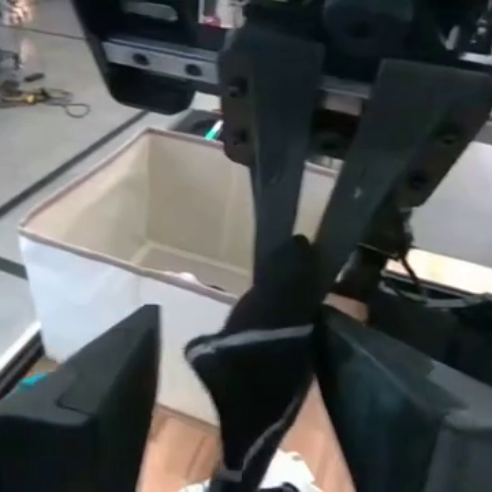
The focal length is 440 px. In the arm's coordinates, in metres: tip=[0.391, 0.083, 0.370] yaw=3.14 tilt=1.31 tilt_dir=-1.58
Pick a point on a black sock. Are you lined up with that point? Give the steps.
Black sock: at (274, 340)
Where the gripper would land, going straight down: (242, 327)
Error right in the picture ~ 0.007 m
Error up in the picture ~ -0.006 m
Picture right, in the arm's axes = (cos(yaw), sin(yaw)) = (cos(3.14), sin(3.14)) = (-1.000, 0.002)
Picture up, in the arm's axes = (-sin(yaw), cos(yaw)) = (-0.002, -1.000)
Move = error right * picture right + error up * picture up = 0.007 * (-1.000, 0.002) + (-0.006) * (-0.002, -1.000) = (-0.007, 0.006) m
Target = tip + move = (0.391, 0.083) + (-0.007, 0.006) = (0.384, 0.089) m
Length of the move = sqrt((-0.007)**2 + 0.006**2) = 0.009 m
Lined up (within 0.02 m)? 0.009 < 0.02, so yes
